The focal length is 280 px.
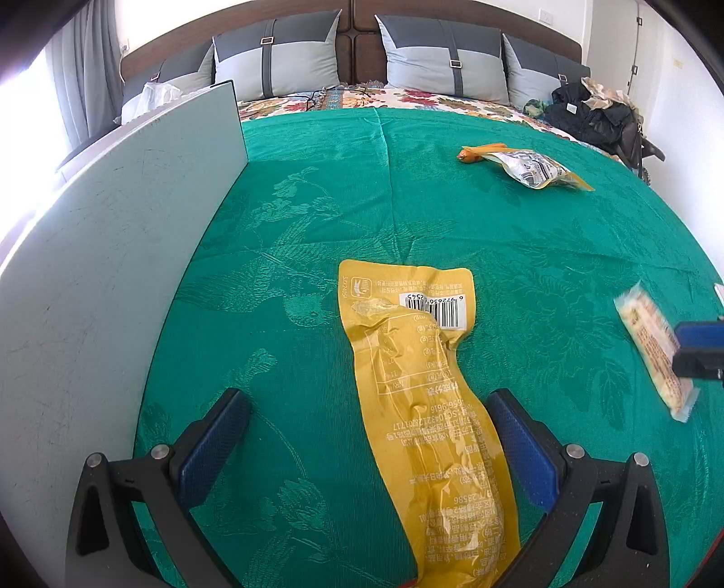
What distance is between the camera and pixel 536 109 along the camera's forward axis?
774 millimetres

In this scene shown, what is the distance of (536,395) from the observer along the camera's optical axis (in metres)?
0.110

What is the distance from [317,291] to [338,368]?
4.6 centimetres

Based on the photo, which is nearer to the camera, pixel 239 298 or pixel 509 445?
pixel 509 445

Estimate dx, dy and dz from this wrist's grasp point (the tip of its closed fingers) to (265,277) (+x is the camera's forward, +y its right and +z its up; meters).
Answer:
(0.023, -0.058, 0.054)

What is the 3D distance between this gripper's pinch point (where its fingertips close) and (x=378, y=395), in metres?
0.028

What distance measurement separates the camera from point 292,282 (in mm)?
150

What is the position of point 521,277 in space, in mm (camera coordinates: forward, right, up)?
(153, 96, 20)

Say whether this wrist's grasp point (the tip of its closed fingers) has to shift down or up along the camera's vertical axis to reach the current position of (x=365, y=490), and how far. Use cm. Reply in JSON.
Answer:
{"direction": "down", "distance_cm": 3.3}

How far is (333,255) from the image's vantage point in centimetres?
16.3

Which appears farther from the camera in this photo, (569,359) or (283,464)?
(569,359)

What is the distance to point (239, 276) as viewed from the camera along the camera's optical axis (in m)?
0.154

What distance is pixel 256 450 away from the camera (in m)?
0.098

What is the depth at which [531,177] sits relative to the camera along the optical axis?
8.12 inches

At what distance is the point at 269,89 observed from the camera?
0.798 metres

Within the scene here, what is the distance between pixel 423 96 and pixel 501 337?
3.439ft

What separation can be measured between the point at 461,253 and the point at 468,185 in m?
0.097

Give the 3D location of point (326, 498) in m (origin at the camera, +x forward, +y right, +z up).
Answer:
(0.088, -0.015, -0.071)

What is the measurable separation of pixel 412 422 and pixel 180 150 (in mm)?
207

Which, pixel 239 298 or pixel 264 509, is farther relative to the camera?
pixel 239 298

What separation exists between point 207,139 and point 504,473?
28.0cm

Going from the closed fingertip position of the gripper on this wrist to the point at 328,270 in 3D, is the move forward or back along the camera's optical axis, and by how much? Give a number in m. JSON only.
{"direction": "forward", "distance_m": 0.025}

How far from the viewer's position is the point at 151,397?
107mm

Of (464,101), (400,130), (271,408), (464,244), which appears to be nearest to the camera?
(271,408)

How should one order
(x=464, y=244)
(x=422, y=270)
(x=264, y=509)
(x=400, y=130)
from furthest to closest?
(x=400, y=130) > (x=464, y=244) > (x=422, y=270) > (x=264, y=509)

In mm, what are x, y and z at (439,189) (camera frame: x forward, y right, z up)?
(211, 61, 101)

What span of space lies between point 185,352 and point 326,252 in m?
0.100
